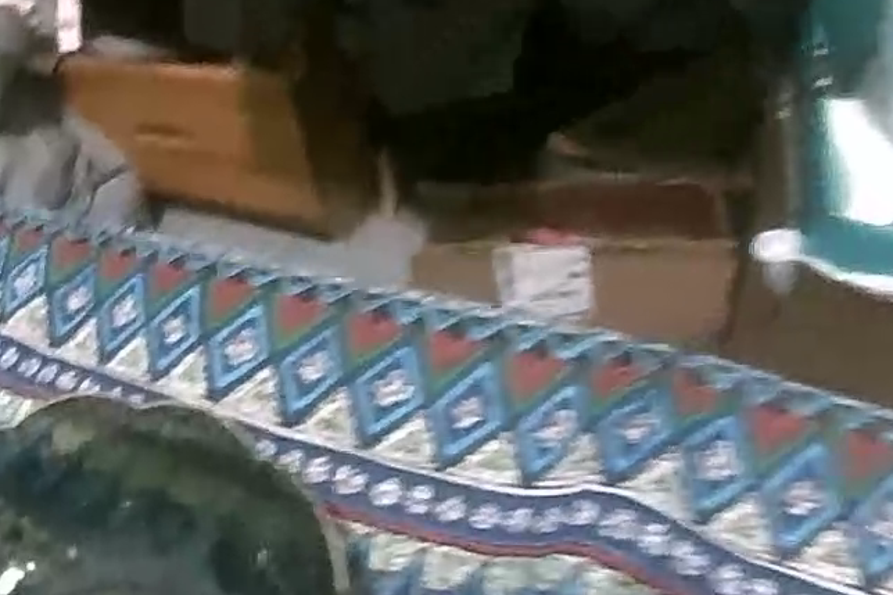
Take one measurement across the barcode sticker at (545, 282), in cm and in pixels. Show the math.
True size ≈ 8.0 cm
Opposite edges: (495, 282), (592, 282)
Apparent size = 592 - 495 = 97 px
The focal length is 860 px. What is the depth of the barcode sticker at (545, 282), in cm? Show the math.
Depth = focal length × true size / apparent size = 860 × 8.0 / 97 = 70.9 cm
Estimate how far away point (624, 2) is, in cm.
54.2
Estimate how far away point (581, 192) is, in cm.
74.9
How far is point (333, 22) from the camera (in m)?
0.591
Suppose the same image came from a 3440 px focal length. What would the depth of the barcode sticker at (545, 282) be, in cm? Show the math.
Depth = focal length × true size / apparent size = 3440 × 8.0 / 97 = 283.7 cm
